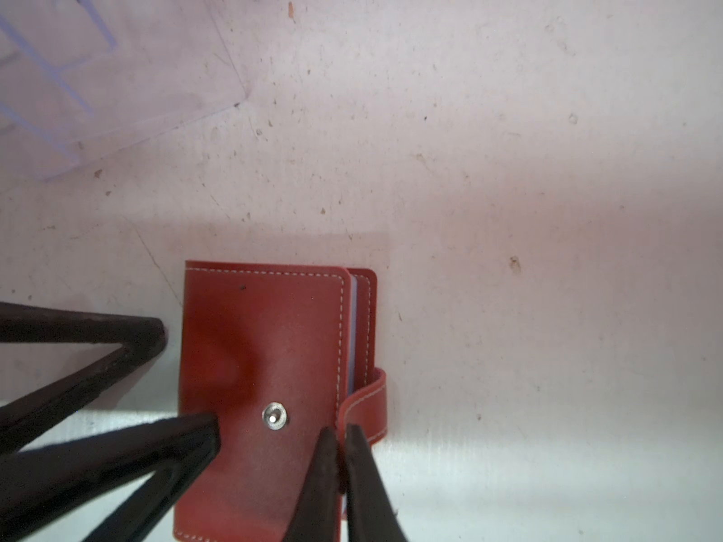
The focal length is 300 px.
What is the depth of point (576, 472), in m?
0.140
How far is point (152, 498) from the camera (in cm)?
8.2
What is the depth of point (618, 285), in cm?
14.1
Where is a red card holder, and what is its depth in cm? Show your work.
Pixel: (268, 348)
Opposite edges: (179, 401), (386, 409)
Span in the image = √((386 − 179)² + (409 − 401)²) = 207 px
Actual span ≈ 8.0 cm
Distance = focal length × actual span / span in the image = 300 × 8.0 / 207 = 11.6 cm
